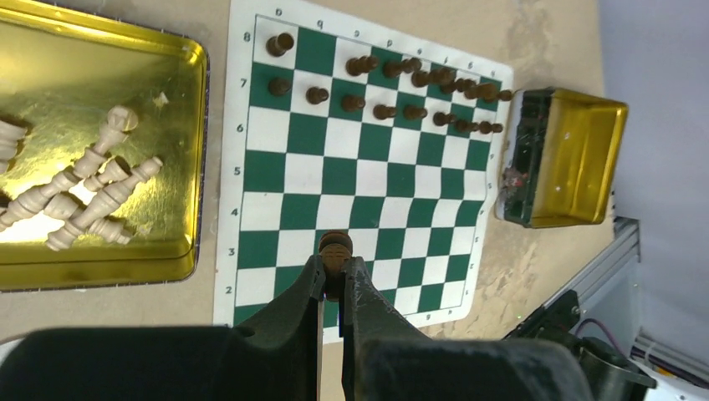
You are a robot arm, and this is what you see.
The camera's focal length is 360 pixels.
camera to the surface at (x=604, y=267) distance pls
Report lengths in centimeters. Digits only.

64.1

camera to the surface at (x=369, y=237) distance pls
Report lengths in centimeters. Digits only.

39.3

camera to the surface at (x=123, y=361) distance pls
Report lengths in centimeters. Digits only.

3.1

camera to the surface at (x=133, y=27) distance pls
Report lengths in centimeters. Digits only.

22.5

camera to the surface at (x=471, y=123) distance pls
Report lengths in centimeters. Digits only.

42.3

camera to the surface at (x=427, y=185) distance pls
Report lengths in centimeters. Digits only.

41.4

